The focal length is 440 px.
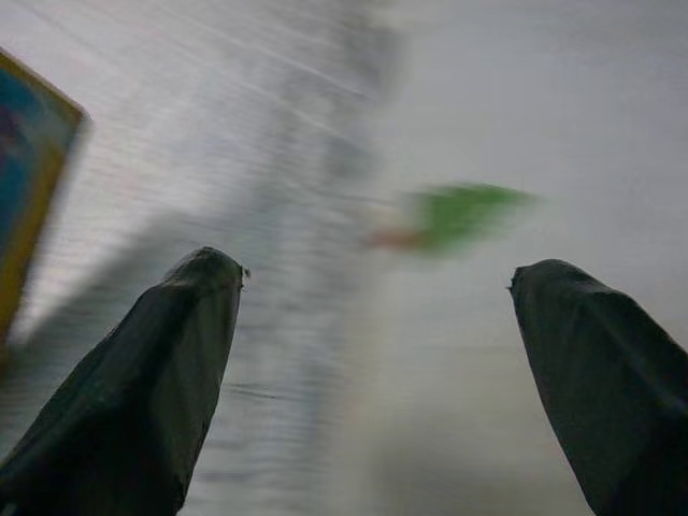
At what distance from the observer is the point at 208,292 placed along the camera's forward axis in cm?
7.8

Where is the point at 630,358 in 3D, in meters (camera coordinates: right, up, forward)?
(0.041, -0.015, 0.063)

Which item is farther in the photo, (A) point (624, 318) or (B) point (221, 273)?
(B) point (221, 273)

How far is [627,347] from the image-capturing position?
64 millimetres

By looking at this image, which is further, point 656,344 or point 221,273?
point 221,273

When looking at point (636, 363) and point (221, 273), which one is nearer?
point (636, 363)

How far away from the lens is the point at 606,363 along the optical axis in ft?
0.219

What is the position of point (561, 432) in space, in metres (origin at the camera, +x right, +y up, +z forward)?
(0.041, -0.034, 0.081)

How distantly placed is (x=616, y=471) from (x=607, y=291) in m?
0.028

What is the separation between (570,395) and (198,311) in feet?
0.218

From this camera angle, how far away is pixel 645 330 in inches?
2.62

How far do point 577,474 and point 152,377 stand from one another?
0.237ft

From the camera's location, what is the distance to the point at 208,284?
0.080 metres

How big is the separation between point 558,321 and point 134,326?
7.3 cm

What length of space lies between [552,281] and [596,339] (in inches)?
0.72

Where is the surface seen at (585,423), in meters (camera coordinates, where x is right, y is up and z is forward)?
(0.041, -0.029, 0.073)

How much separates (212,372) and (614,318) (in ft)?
0.233

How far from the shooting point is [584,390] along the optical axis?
7.3 cm

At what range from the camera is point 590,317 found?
72 mm

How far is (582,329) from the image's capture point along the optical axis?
0.241 feet

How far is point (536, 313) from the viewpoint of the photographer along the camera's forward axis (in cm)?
9.0
